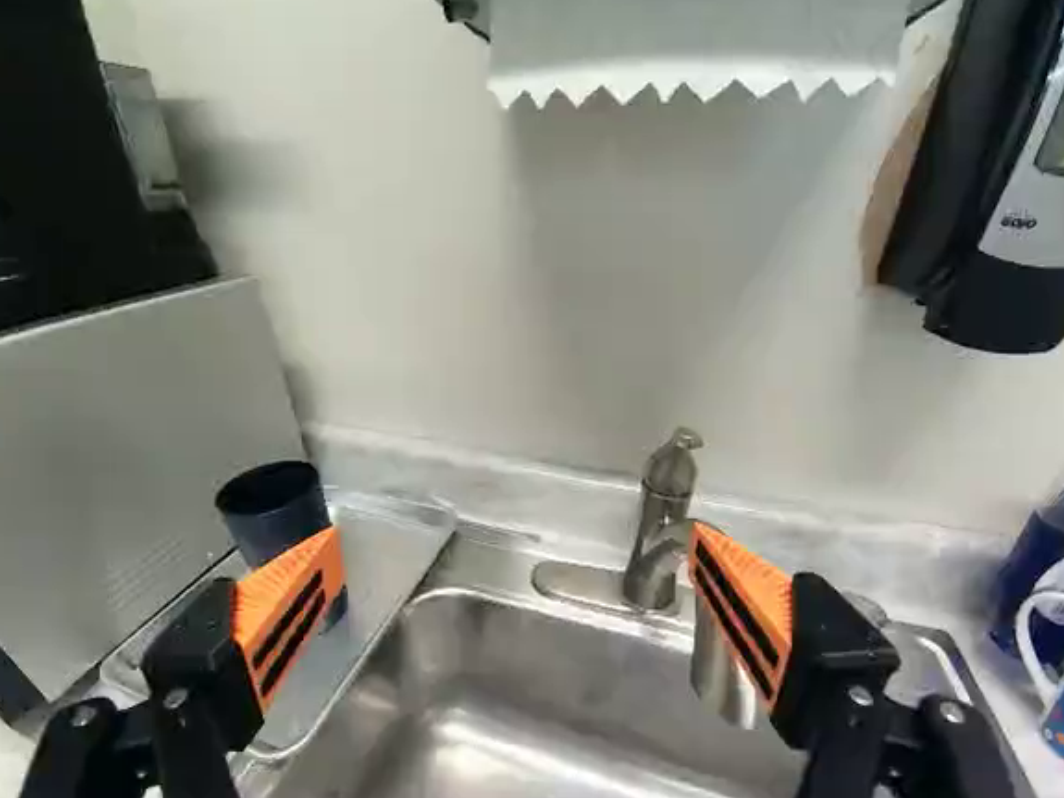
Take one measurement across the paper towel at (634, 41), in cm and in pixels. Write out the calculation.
True span ≈ 19.7 cm
Edge pixels: (491, 41), (900, 41)
Span in the image = 900 - 491 = 409 px
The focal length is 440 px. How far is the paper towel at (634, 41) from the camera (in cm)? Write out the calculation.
Distance from the camera = focal length × true span / span in the image = 440 × 19.7 / 409 = 21.2 cm
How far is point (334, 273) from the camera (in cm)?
54.1
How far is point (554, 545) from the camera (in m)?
0.576
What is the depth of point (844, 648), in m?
0.109
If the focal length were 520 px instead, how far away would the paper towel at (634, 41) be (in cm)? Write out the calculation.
Distance from the camera = focal length × true span / span in the image = 520 × 19.7 / 409 = 25.0 cm
